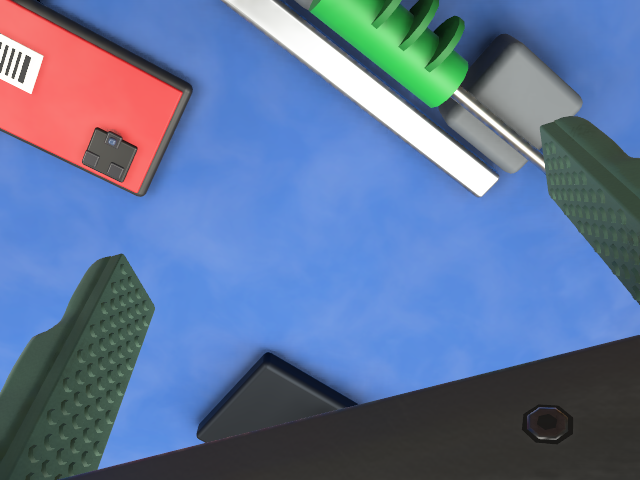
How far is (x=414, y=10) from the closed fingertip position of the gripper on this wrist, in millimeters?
142

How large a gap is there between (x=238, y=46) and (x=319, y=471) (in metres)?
0.27

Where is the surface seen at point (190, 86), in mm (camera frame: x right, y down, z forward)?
(-67, -80, 301)

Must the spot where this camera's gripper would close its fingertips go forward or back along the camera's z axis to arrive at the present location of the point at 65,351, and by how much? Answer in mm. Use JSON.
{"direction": "back", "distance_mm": 31}

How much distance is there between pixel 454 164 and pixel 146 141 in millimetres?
167

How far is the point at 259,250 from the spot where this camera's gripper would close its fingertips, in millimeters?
206

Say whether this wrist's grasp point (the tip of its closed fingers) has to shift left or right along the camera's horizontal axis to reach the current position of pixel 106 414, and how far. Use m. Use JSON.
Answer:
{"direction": "left", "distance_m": 0.050}

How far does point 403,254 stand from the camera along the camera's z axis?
35.5 centimetres

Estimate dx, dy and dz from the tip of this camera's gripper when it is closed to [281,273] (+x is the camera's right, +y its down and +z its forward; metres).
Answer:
(-0.027, 0.025, 0.210)

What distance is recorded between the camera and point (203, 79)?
30.4 cm

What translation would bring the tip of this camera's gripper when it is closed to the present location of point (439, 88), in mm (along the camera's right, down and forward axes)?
(49, -62, 102)

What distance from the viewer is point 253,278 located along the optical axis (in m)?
0.36

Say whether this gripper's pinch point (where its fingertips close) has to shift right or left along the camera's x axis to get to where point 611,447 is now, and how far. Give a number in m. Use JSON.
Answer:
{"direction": "right", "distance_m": 0.023}

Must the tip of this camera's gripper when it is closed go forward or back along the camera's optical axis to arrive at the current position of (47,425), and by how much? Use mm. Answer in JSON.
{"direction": "back", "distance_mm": 45}

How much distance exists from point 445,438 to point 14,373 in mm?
98

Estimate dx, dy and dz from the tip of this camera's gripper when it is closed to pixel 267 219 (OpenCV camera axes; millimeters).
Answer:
(-34, -8, 191)

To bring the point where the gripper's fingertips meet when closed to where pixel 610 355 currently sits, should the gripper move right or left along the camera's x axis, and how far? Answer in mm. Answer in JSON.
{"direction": "right", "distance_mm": 27}

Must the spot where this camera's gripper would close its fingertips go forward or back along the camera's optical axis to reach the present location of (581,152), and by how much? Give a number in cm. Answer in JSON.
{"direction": "back", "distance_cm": 3.0}

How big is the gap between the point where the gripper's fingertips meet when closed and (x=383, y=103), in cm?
16.4

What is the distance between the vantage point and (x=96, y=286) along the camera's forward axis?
0.469ft
